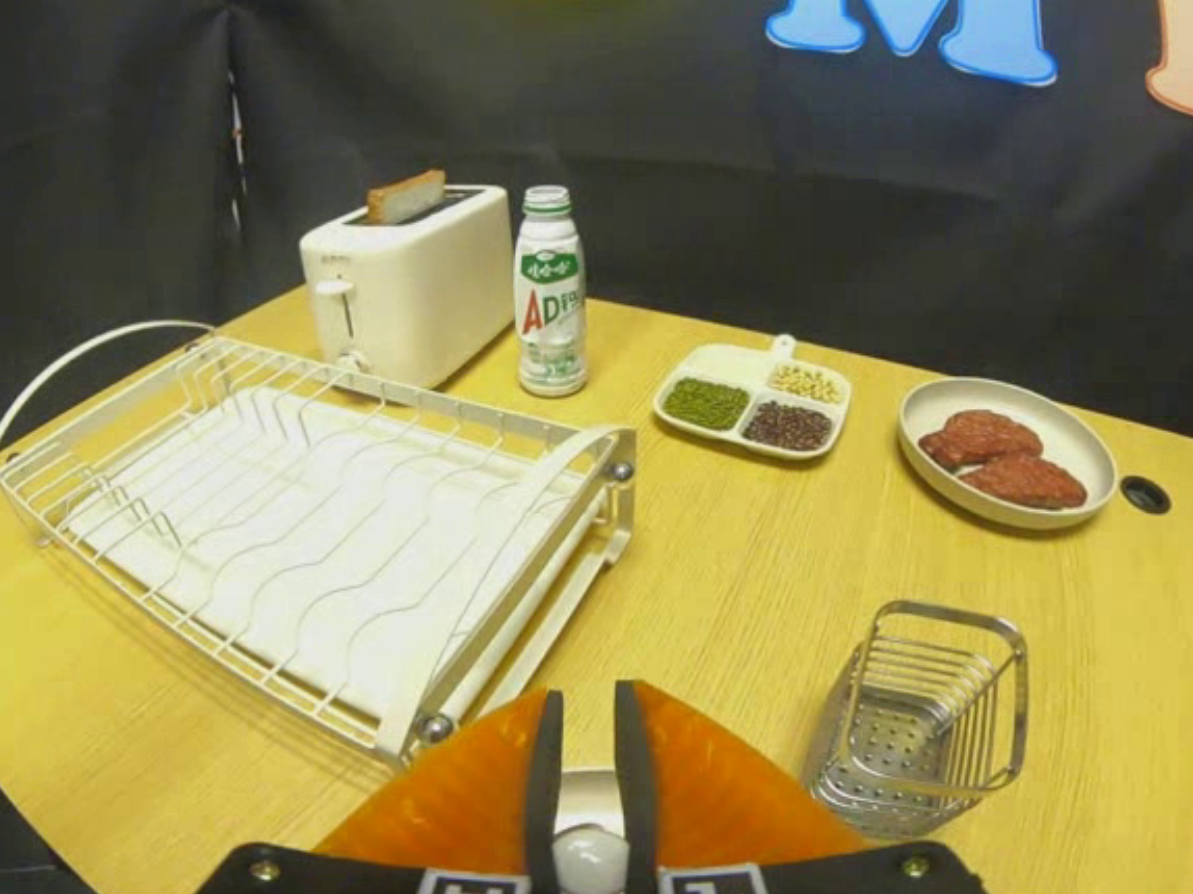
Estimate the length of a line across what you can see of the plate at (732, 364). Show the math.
Actual span ~ 16.1 cm
Edge pixels: (676, 367), (846, 415)
Apparent span = sqrt((846 - 676)**2 + (415 - 367)**2) = 177 px
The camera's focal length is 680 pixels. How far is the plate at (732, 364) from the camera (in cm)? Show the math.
Depth = focal length * actual span / apparent span = 680 * 16.1 / 177 = 61.9 cm
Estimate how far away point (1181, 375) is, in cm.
65.3
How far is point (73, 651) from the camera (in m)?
0.31
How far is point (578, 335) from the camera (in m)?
0.58
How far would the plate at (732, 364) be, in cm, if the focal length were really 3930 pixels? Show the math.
Depth = focal length * actual span / apparent span = 3930 * 16.1 / 177 = 357.5 cm
